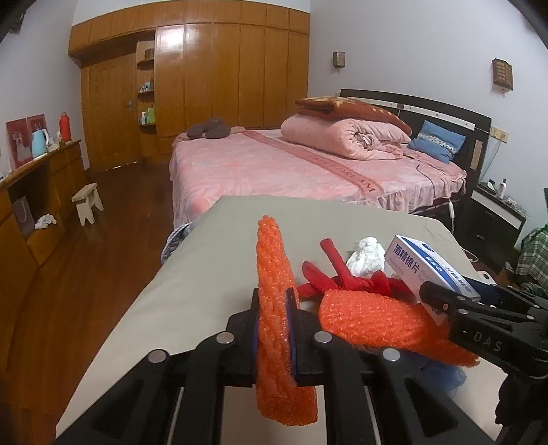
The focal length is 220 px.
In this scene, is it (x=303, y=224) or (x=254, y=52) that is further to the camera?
(x=254, y=52)

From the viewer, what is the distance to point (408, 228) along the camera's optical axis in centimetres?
41.7

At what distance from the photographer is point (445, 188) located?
1107 mm

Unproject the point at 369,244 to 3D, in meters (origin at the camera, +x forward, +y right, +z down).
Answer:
(0.296, 0.136, 0.030)

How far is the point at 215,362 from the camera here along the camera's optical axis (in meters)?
0.060

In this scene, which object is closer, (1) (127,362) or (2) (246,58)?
(1) (127,362)

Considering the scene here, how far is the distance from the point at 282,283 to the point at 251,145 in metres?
1.298

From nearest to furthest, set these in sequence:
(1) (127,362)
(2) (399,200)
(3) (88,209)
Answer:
1. (1) (127,362)
2. (2) (399,200)
3. (3) (88,209)

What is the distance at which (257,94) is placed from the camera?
2860mm

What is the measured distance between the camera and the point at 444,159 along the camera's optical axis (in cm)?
129.1

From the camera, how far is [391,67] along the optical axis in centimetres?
170.7

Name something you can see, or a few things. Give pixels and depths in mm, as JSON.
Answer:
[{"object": "wardrobe", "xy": [214, 63], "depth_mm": 2373}]

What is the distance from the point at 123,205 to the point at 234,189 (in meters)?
1.595

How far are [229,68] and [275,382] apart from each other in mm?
3336

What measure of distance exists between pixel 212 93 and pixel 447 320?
3.233 meters

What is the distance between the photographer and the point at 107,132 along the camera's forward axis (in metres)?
2.502

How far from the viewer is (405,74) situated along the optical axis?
1.595 meters

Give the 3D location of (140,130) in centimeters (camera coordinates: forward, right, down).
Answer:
(256.1, -189.9, -134.9)
